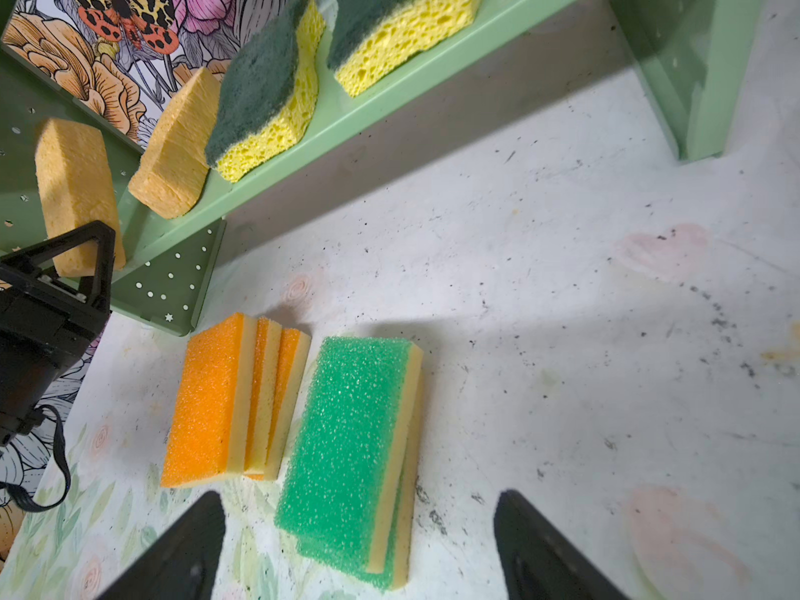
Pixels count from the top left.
| required gripper move to reach the green-topped sponge @ (270, 84) | left: 45 mm / up: 111 mm / forward: 151 mm |
| sideways offset of the green sponge @ (336, 505) from fingertips | left: 10 mm |
